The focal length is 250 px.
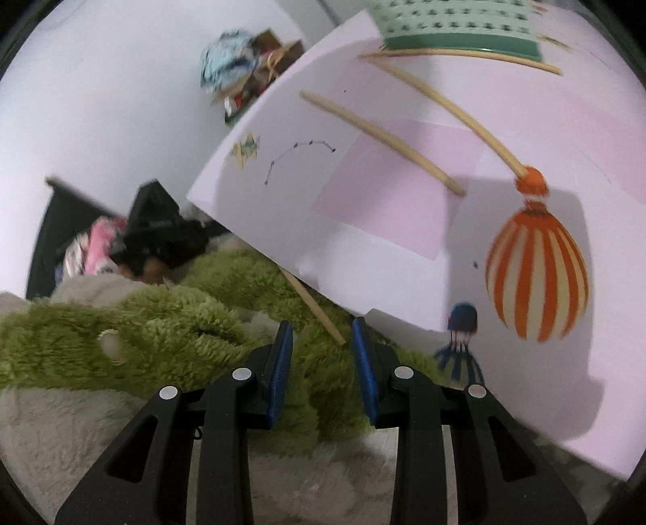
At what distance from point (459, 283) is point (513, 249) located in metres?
0.031

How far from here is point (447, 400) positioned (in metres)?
0.064

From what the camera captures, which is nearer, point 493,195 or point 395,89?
point 493,195

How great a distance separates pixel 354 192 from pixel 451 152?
6.5 cm

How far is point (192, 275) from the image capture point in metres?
0.250

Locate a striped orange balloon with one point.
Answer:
(537, 278)

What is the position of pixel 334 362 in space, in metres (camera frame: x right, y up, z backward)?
(0.007, -0.048, -0.117)

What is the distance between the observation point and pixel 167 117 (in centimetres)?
107.5

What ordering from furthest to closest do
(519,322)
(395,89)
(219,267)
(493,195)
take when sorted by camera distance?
(219,267)
(395,89)
(493,195)
(519,322)

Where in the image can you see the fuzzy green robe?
[133, 335]

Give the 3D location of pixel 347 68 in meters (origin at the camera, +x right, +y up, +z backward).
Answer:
(0.030, 0.221, -0.211)

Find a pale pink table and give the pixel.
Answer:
[544,113]

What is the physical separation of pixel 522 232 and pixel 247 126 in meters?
0.310

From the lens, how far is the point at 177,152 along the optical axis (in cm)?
123.8

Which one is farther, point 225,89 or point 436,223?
point 225,89

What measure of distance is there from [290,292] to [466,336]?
0.108m

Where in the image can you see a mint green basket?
(456, 28)

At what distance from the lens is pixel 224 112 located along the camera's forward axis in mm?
1269

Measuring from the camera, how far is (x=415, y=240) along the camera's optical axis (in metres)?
0.114

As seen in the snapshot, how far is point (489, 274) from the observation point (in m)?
0.089

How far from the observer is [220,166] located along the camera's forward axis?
0.265 m
